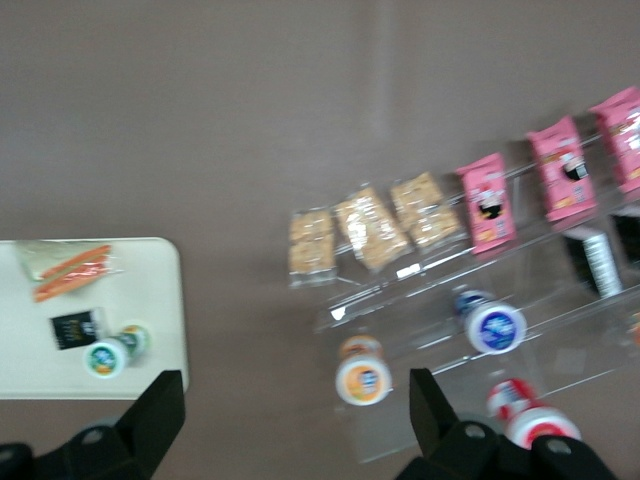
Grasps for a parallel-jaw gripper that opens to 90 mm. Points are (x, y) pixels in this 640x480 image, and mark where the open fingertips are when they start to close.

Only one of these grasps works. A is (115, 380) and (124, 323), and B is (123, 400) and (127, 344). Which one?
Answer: A

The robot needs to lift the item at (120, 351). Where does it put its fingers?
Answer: [[102, 330], [131, 372]]

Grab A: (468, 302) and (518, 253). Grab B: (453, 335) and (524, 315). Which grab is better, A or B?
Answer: B

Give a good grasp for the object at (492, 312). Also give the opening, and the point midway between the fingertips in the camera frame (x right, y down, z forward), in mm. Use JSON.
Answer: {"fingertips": [[463, 346], [511, 297]], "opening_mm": 79, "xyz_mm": [188, 94, 442]}

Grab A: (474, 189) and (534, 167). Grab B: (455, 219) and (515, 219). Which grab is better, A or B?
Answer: B

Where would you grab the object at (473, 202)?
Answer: [[452, 211], [513, 204]]

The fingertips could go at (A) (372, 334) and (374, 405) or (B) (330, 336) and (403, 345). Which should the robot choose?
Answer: A

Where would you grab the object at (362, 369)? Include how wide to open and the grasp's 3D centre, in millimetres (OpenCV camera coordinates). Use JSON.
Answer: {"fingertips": [[329, 372], [396, 369]], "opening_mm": 80, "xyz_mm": [46, 156, 458]}

